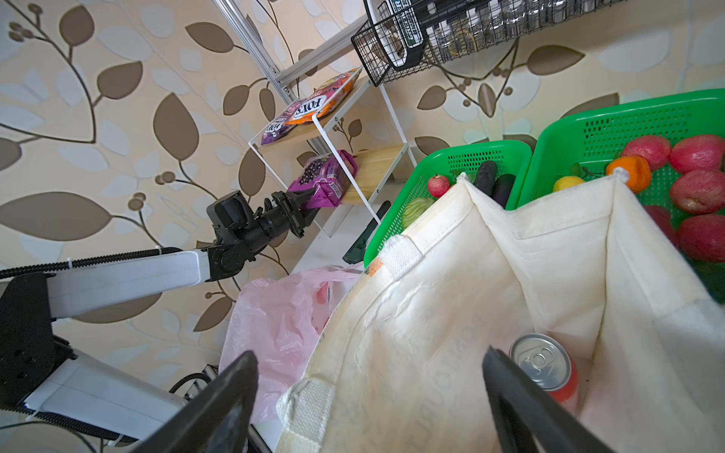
Which sits further from the lens, the surface at <273, 389> or the grape packet at pixel <327, 179>? the grape packet at pixel <327, 179>
between the surface at <592, 210> and the surface at <242, 305> which is further from camera the surface at <242, 305>
The surface at <94, 19> or the surface at <537, 307>, which one's closer? the surface at <537, 307>
Which has more distance from the camera: the surface at <159, 288> or the surface at <197, 360>? the surface at <197, 360>
